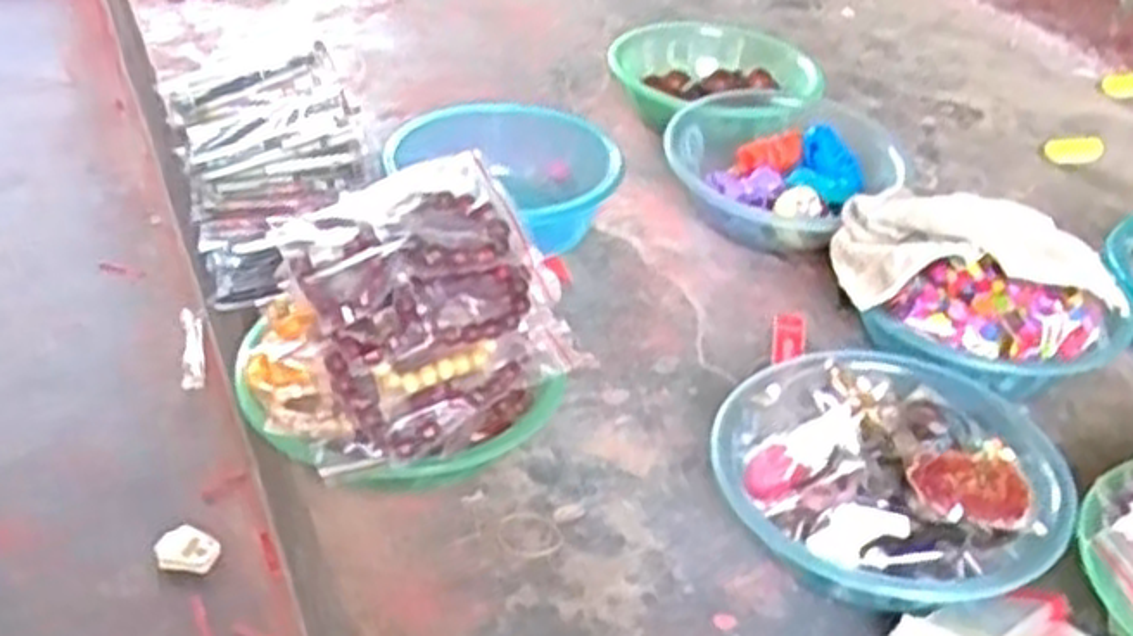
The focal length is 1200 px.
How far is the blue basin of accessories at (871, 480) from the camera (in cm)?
84.7
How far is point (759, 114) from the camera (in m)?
1.118
